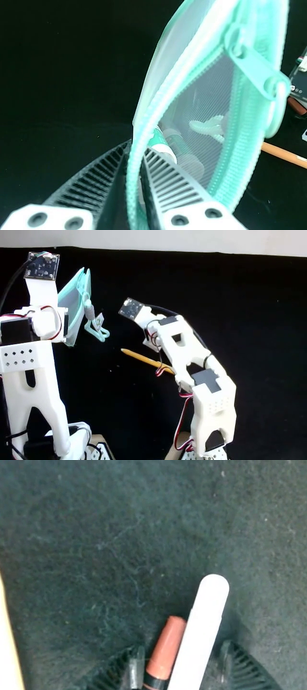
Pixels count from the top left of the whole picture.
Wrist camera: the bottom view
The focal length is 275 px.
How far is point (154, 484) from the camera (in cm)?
12.2
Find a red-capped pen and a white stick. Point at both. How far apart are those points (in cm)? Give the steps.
Red-capped pen: pixel (161, 653), depth: about 12.6 cm
White stick: pixel (200, 634), depth: about 12.2 cm
Difference in the image plane: about 2.0 cm
Depth difference = 12.6 - 12.2 = 0.4 cm
Straight-line distance = sqrt(difference in the image plane^2 + depth difference^2) = sqrt(2.0^2 + 0.4^2) = 2.0 cm
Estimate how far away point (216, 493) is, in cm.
12.7
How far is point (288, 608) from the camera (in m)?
0.143
